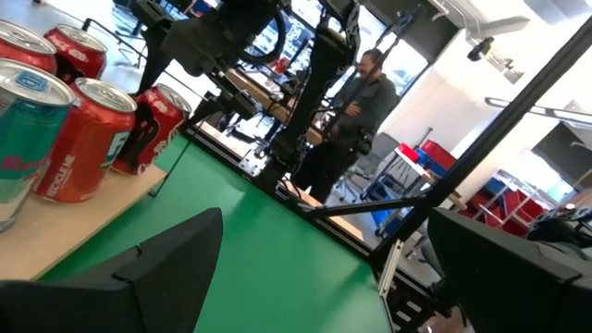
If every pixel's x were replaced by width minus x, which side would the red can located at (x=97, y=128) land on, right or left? Right.
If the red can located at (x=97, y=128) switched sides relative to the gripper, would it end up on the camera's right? Yes.
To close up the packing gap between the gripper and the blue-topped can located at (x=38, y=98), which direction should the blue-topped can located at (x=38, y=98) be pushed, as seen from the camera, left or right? Right.
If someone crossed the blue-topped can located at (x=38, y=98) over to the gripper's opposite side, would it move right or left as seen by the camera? Right.
